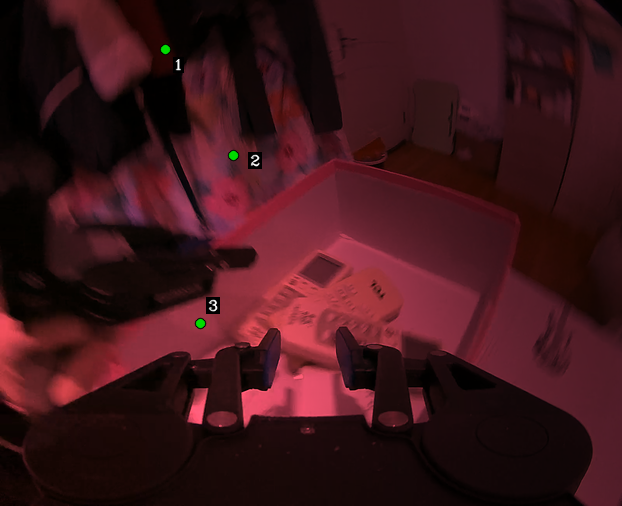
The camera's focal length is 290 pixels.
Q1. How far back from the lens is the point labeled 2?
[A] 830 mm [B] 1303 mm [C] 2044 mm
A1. [A] 830 mm

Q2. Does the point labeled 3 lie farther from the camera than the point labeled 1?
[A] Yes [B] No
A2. [B] No

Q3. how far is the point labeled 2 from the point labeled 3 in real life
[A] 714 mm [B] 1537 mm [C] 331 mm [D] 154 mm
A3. [A] 714 mm

